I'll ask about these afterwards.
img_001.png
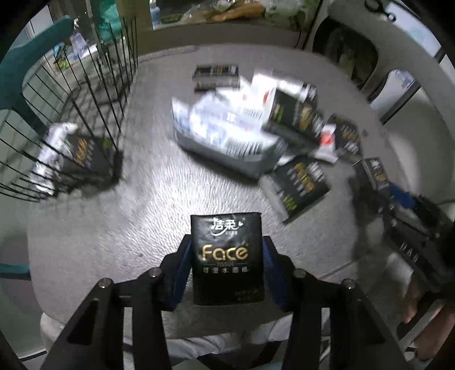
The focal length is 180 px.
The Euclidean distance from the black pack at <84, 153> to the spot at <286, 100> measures one hundred ninety-six millimetres.
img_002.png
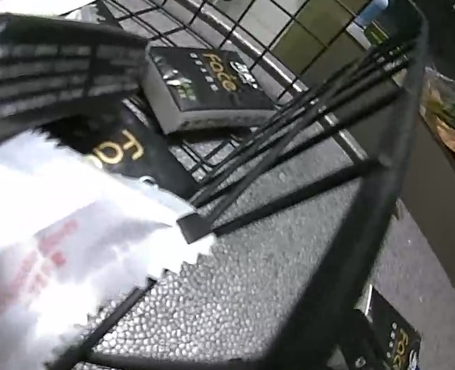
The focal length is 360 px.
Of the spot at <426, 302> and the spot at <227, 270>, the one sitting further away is the spot at <426, 302>.
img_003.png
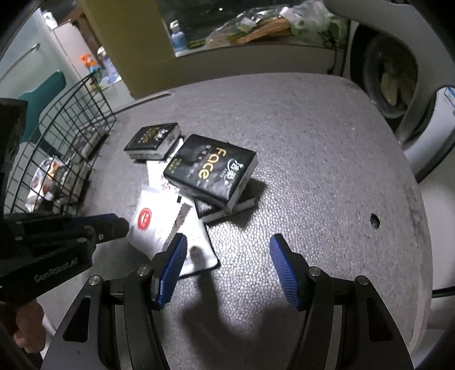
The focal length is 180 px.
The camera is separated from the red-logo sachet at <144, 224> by one hundred forty-two millimetres.
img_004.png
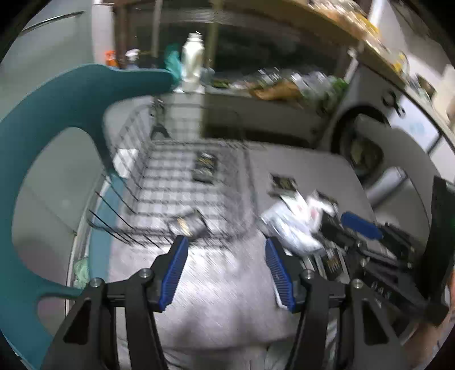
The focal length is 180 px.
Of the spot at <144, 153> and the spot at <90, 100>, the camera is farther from the spot at <144, 153>.
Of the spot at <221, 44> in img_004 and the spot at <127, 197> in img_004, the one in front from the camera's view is the spot at <127, 197> in img_004.
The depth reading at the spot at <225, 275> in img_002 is one hundred fifty-two millimetres.
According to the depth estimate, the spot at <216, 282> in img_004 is two hundred forty-seven millimetres from the camera.
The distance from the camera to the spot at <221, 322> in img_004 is two hundred eleven millimetres.
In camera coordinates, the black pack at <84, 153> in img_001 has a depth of one hundred twenty-one millimetres.
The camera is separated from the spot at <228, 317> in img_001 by one hundred twenty-eight millimetres.
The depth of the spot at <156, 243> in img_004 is two hundred sixty-eight millimetres.
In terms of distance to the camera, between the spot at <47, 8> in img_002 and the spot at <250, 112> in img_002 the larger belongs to the spot at <250, 112> in img_002.
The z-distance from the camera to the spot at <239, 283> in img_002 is one hundred fifty-three millimetres.
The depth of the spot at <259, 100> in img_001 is one hundred sixty-nine millimetres.
